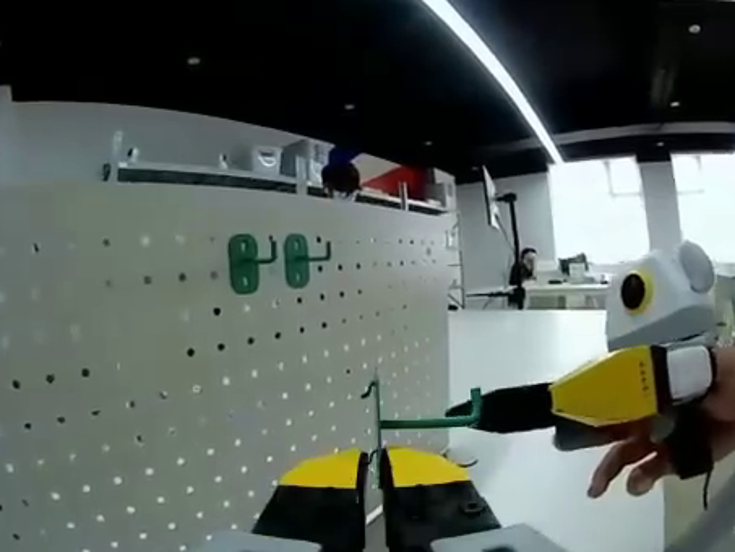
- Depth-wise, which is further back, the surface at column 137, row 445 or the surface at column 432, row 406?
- I'd go with the surface at column 432, row 406.
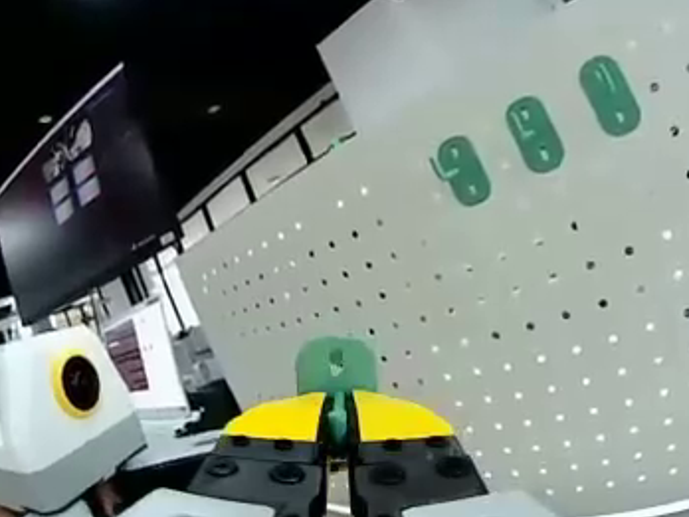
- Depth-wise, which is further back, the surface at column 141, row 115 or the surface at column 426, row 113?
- I'd go with the surface at column 141, row 115.
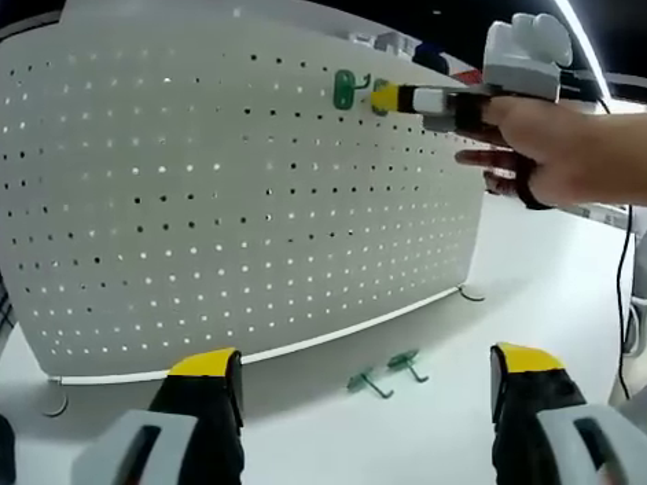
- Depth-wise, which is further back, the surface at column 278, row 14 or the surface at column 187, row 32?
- I'd go with the surface at column 278, row 14.
